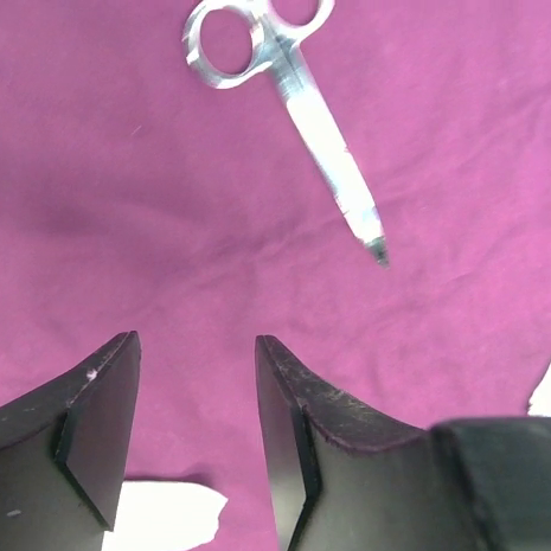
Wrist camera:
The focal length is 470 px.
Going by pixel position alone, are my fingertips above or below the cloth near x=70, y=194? below
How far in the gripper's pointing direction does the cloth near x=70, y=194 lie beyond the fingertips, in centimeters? 5.4
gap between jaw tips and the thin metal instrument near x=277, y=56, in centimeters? 10.3
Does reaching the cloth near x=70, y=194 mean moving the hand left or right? left
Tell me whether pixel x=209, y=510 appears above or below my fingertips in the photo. below
